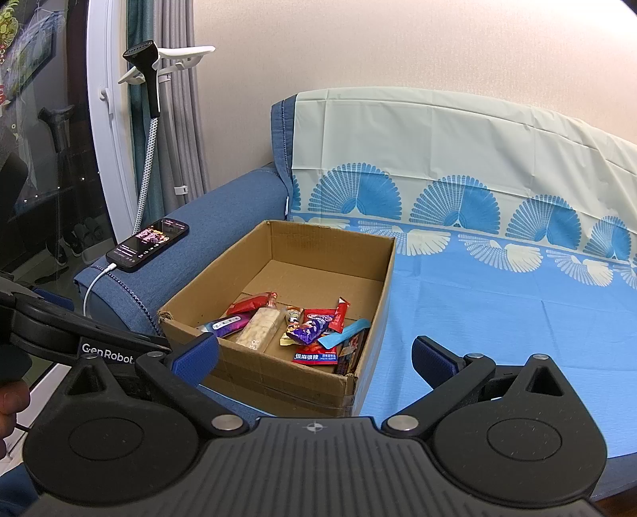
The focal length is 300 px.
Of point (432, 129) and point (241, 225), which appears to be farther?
point (432, 129)

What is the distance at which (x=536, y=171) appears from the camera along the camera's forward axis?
66.4cm

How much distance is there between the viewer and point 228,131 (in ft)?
3.60

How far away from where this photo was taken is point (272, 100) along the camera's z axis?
0.98m

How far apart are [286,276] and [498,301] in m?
0.48

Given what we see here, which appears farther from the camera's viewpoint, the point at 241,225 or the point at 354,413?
the point at 241,225

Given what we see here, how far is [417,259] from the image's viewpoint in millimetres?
740

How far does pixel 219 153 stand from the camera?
1.16 metres

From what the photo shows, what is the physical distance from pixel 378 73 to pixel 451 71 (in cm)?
24.7

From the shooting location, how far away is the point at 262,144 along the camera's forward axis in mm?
1084

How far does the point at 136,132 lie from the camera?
2.869ft

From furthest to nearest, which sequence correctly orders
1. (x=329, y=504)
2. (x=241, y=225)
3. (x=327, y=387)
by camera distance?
(x=241, y=225) > (x=327, y=387) > (x=329, y=504)

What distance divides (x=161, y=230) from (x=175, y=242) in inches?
1.78

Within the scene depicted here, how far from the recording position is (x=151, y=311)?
40.4 centimetres

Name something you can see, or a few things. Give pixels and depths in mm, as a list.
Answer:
- garment steamer (145,67): 647 mm

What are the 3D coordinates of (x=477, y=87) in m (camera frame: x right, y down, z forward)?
(0.526, -0.582, 0.736)

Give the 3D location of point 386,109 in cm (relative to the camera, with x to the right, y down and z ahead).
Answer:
(20.1, -44.8, 75.6)

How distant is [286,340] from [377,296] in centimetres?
21.6
